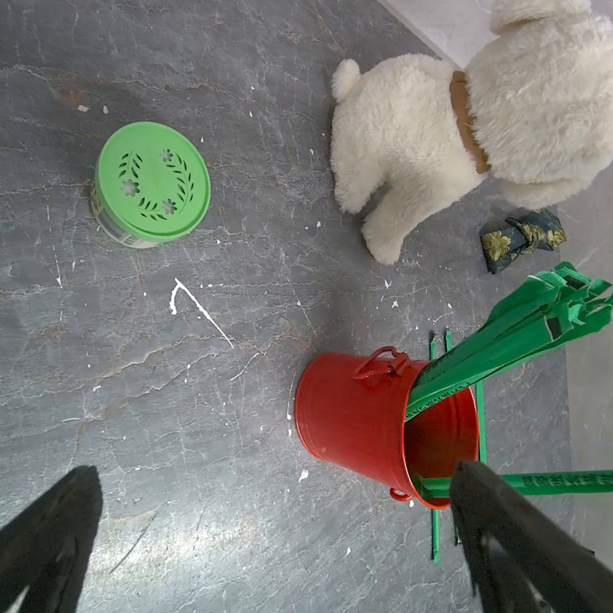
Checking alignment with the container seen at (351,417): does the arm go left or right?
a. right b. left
a.
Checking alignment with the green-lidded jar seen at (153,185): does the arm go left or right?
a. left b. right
a.
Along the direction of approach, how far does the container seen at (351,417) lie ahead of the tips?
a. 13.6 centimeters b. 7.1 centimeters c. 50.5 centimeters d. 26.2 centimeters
a.
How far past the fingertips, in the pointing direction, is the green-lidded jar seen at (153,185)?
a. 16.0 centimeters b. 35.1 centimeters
a.
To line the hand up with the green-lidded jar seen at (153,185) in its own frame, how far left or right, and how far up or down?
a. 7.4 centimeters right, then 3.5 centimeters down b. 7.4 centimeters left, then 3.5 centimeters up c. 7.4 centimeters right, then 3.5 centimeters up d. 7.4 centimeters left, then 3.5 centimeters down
b.
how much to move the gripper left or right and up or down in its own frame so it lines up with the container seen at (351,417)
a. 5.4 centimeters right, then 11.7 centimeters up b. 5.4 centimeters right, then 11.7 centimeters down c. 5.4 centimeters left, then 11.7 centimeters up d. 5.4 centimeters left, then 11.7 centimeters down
b.
